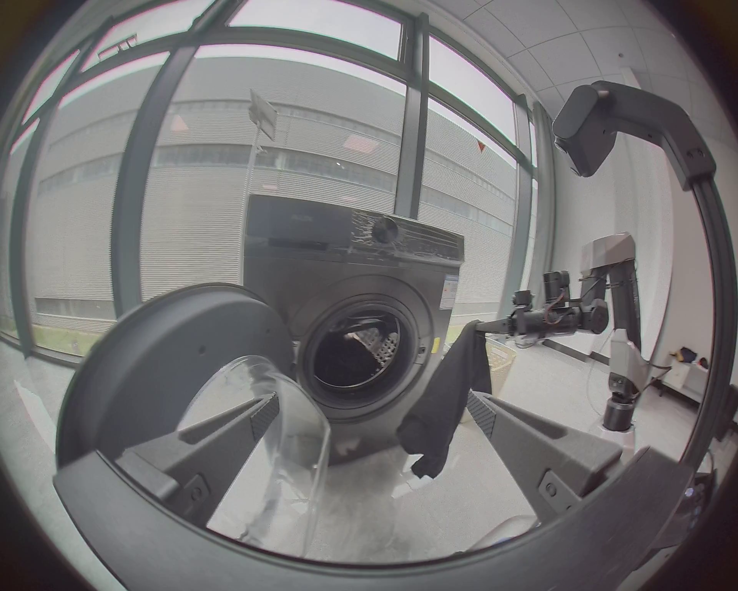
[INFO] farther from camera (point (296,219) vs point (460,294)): point (460,294)
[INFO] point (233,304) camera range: 18.2 centimeters
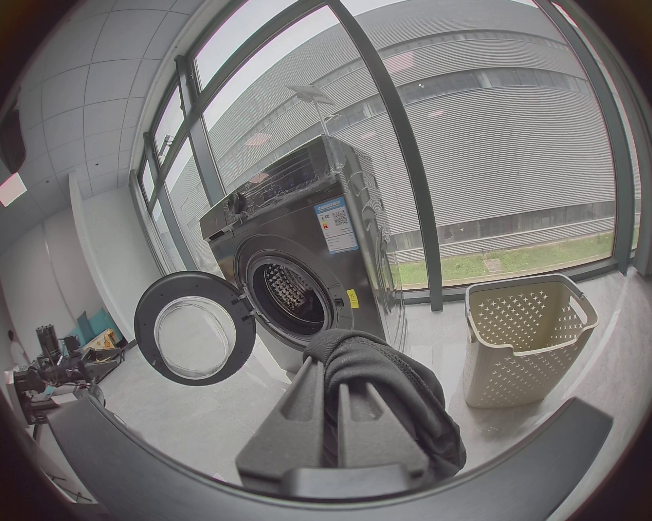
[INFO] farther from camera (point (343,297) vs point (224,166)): point (224,166)
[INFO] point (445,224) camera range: 79.5 centimeters
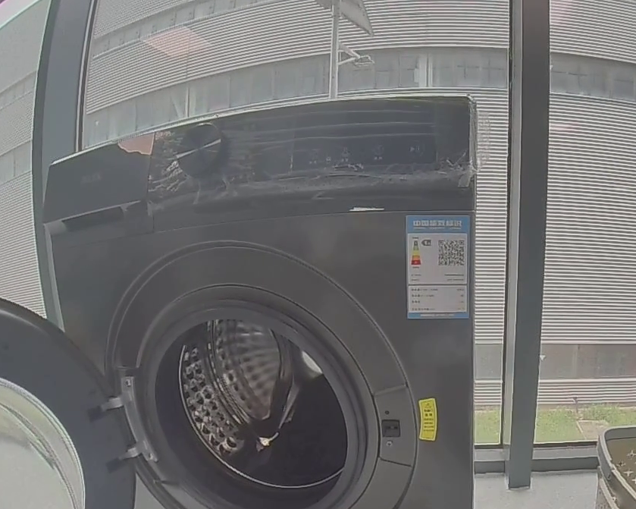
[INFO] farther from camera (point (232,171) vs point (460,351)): point (232,171)
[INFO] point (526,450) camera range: 84.3 centimeters
